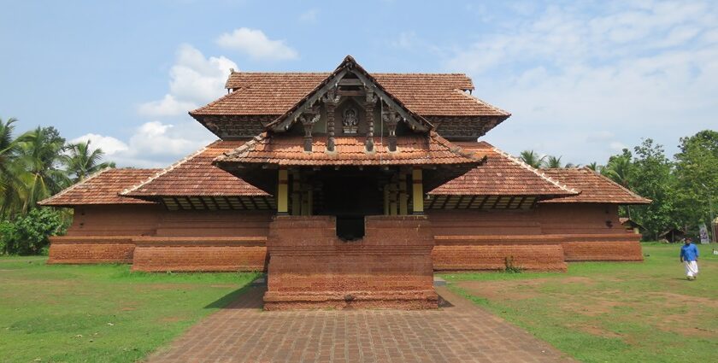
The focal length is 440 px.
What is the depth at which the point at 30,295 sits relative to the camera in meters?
11.7

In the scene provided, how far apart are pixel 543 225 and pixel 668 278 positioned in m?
5.16

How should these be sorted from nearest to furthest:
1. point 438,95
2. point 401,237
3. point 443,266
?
point 401,237 → point 443,266 → point 438,95

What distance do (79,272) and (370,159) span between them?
1340cm

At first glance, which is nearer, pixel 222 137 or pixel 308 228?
pixel 308 228

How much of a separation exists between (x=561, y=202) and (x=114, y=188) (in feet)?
62.5

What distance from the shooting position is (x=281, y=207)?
31.2ft

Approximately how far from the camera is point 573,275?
15.0 metres

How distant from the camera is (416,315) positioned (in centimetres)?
841

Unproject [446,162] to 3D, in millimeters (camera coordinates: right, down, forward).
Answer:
(1801, -387, 9008)

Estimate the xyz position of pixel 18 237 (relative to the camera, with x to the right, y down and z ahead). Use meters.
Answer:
(-21.08, 3.49, 27.12)

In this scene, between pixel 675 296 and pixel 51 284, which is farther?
pixel 51 284

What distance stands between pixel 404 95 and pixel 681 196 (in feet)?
116

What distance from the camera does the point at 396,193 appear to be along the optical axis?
37.1 ft

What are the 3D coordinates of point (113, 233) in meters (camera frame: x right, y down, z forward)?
(-10.36, 2.20, 18.47)

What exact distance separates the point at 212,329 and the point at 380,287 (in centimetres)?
341

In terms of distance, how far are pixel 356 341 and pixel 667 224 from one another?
1912 inches

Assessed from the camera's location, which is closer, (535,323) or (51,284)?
(535,323)

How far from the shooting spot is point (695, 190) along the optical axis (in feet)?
136

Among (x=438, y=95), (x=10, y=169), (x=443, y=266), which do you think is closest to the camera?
(x=443, y=266)

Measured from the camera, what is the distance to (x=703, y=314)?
8562 millimetres

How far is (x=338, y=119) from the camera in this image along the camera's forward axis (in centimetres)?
1018

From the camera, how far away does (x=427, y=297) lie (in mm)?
9062
